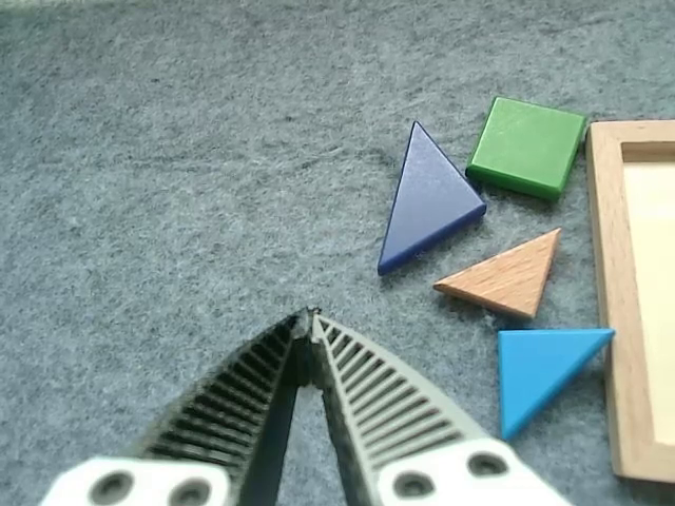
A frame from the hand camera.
The breadth of the green square is about 3.3 cm.
